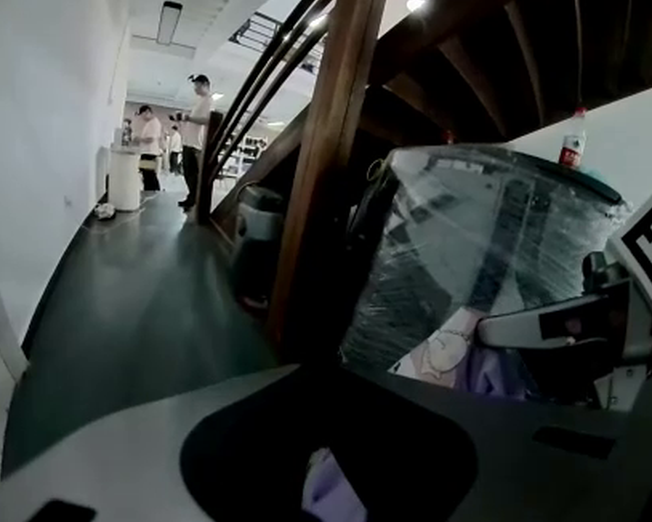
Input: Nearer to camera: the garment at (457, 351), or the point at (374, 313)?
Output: the garment at (457, 351)
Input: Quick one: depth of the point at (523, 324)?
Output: 15.5 cm
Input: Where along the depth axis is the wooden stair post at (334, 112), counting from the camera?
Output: 80.8 cm
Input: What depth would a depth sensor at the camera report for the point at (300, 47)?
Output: 96.9 cm
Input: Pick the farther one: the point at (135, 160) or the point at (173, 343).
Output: the point at (135, 160)
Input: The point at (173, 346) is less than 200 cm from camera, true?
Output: yes
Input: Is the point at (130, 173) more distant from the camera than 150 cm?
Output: yes
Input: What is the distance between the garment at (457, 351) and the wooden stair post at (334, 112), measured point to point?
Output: 88.6 cm
